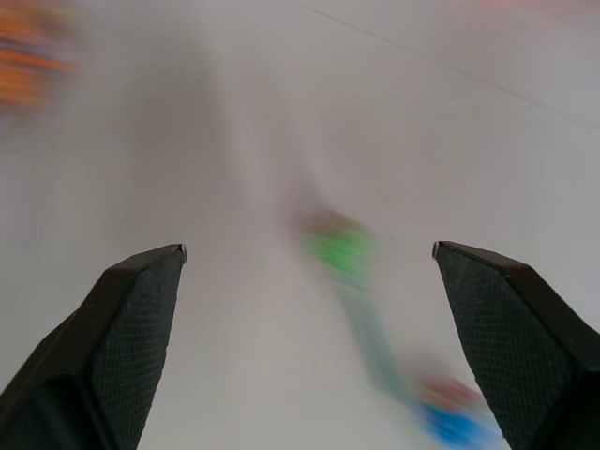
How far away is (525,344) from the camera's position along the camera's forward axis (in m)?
0.07

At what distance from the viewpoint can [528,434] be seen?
2.56 inches

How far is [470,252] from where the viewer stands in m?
0.09

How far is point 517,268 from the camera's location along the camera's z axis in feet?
0.24

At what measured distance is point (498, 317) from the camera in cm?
7.3

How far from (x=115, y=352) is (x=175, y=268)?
0.04m

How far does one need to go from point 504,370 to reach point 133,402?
7.1 cm

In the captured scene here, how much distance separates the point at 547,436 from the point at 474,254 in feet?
0.12

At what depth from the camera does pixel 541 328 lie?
0.204 feet

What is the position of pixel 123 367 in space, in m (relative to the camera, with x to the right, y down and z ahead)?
(-0.030, 0.025, 0.065)

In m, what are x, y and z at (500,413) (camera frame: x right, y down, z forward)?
(0.041, 0.038, 0.073)

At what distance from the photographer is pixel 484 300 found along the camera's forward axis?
0.08 meters

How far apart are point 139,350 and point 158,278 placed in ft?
0.06

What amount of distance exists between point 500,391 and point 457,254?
32 mm

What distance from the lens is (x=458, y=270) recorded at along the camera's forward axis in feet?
0.30

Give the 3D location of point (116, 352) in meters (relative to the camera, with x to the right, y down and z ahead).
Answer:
(-0.030, 0.022, 0.063)

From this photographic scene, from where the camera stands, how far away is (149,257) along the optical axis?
84 millimetres

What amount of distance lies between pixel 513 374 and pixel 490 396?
0.035 ft
